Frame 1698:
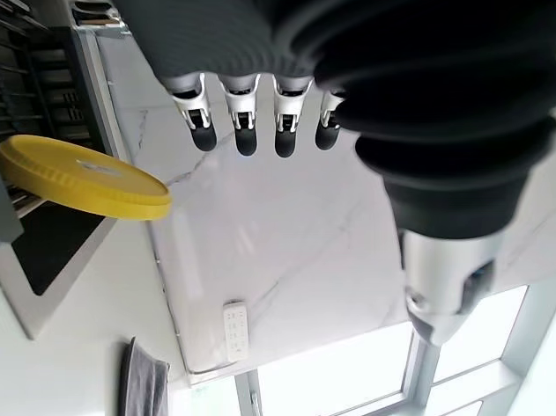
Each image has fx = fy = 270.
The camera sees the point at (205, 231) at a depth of 75 cm.
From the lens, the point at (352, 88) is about 6 cm away.
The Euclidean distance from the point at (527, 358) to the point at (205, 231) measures 209 cm.
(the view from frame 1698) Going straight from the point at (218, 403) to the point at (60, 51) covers 122 cm.
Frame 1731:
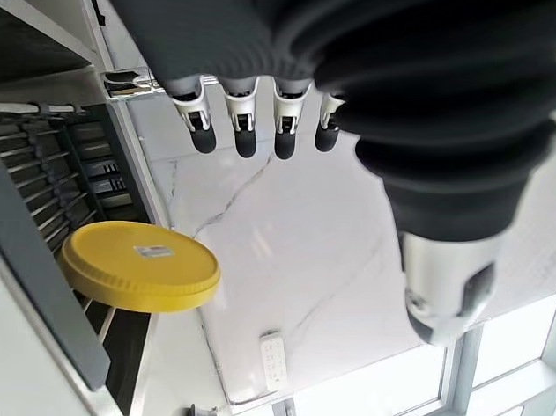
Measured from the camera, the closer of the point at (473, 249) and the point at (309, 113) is the point at (473, 249).
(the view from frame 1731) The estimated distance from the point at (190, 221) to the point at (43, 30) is 46 cm.
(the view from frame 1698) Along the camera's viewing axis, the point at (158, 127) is 64 cm out.
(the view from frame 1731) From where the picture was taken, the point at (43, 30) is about 26 cm away.
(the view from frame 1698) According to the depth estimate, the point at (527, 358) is 159 cm from the camera.
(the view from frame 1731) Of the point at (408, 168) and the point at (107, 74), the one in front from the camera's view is the point at (408, 168).
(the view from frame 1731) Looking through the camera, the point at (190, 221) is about 67 cm away.
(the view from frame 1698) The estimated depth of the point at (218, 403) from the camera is 108 cm.
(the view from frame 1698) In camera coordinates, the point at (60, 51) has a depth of 43 cm.
